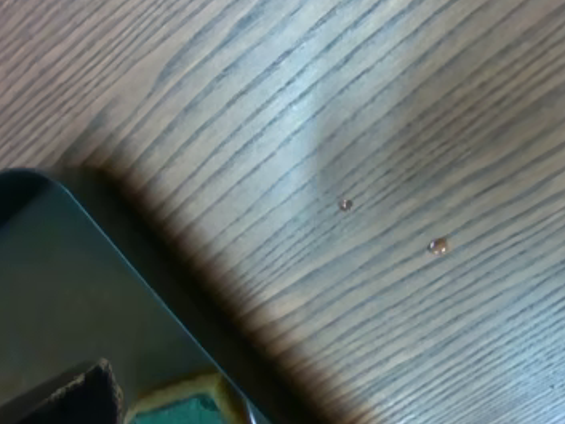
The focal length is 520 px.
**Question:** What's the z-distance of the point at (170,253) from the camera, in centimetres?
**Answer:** 27.1 cm

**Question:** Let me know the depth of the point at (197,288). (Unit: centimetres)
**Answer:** 27.4 cm

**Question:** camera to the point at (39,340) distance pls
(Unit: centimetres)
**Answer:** 29.8 cm

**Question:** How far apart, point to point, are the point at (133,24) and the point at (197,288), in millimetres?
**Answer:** 129 mm

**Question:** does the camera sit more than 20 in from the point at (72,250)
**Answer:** no

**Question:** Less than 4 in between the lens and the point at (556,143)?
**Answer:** no

